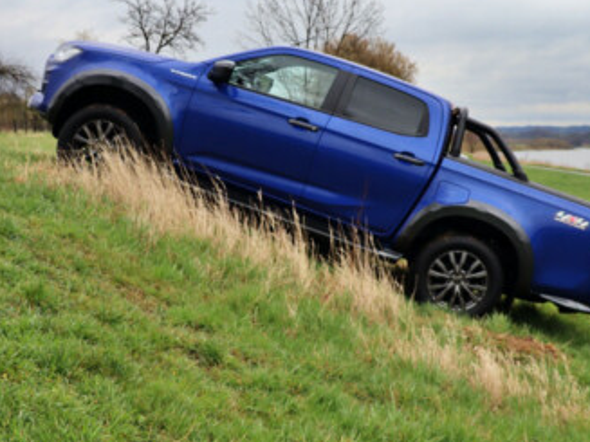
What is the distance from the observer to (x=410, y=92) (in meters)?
5.93

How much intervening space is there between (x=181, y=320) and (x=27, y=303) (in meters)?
0.93

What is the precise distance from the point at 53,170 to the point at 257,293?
2763 millimetres

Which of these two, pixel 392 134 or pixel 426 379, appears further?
pixel 392 134

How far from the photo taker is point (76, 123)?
20.5 ft

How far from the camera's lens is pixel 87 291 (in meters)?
4.04

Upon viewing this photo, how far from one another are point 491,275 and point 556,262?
60 centimetres

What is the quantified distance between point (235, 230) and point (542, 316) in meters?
3.67

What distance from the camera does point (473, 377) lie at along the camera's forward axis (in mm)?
4281

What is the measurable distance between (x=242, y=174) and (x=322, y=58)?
1403 mm

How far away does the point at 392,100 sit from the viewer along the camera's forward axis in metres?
5.89

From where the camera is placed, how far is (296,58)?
19.6ft

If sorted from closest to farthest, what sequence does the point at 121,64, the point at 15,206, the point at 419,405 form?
the point at 419,405, the point at 15,206, the point at 121,64

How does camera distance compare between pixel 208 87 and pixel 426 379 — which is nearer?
pixel 426 379

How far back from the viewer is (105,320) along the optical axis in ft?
12.3

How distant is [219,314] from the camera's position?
427cm

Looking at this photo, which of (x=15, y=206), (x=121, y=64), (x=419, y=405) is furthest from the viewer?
(x=121, y=64)

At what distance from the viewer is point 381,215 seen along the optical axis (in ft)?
19.0

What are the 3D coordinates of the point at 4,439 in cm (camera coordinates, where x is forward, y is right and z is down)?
(251, -112, 84)

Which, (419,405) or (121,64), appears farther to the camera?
(121,64)

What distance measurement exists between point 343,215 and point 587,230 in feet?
7.34

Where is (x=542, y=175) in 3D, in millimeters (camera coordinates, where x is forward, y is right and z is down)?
(48112, 19900, -3638)

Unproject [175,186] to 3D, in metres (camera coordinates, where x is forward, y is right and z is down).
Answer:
(5.90, -1.14, -0.34)
